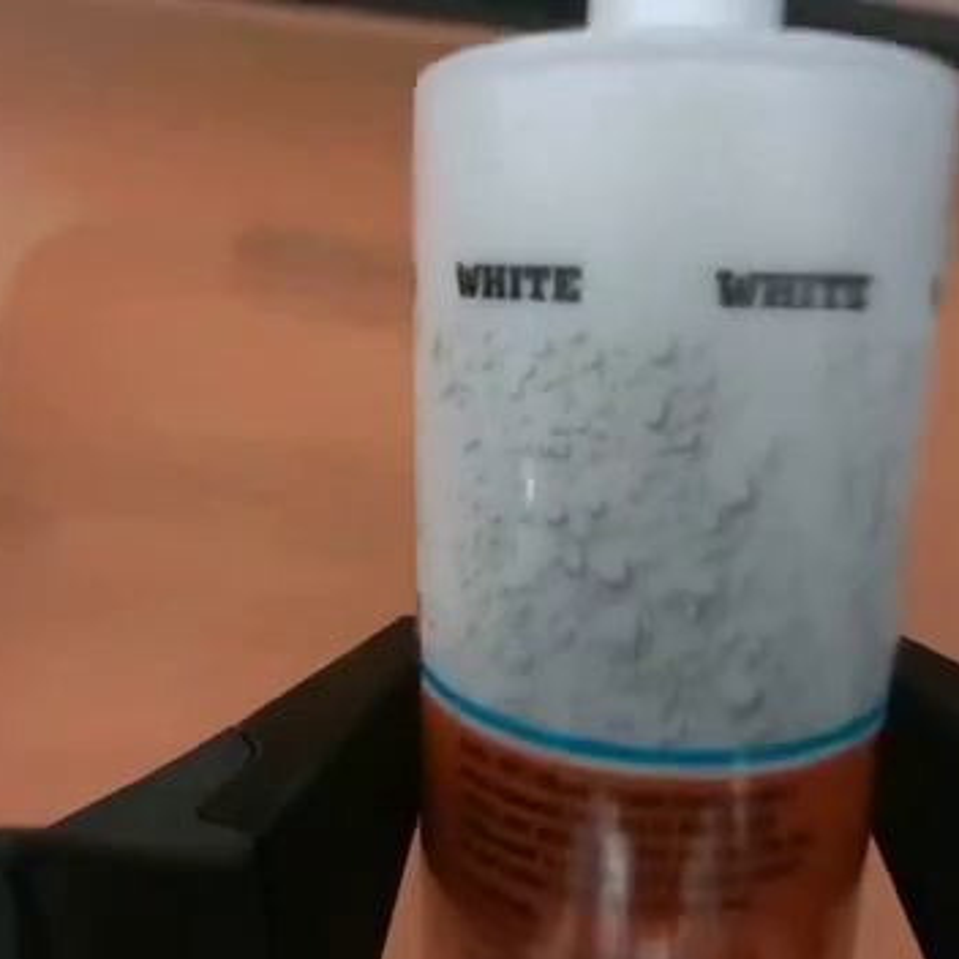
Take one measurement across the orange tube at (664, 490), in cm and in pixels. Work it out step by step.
Real size ≈ 4.2 cm
Edges: (418, 490), (908, 490)
Size in pixels = 908 − 418 = 490 px
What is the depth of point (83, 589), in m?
0.167
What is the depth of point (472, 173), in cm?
6.8
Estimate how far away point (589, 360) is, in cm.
6.6
